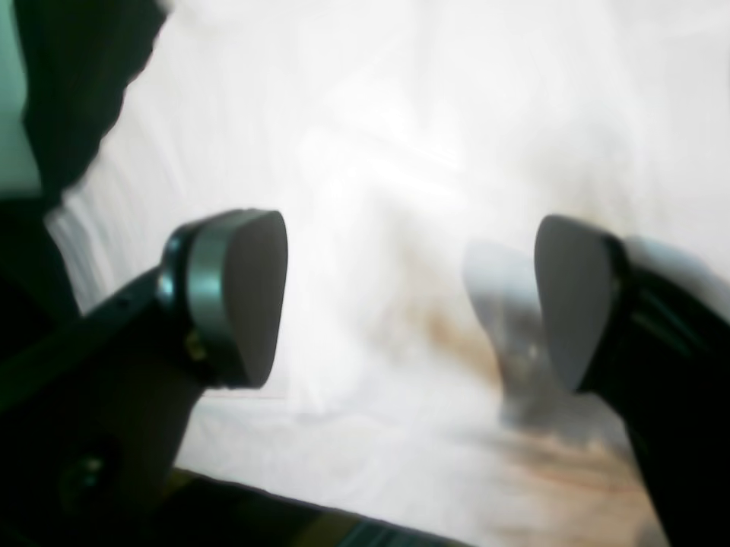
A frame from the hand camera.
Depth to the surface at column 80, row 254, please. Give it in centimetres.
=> 57.1 cm
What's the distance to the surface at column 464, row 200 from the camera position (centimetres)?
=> 19.3 cm
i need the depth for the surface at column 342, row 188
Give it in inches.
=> 9.5 in
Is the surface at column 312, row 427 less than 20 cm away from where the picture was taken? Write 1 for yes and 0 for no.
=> 0
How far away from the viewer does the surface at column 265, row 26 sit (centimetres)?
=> 25.7 cm
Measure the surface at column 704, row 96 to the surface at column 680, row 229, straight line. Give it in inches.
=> 1.8 in
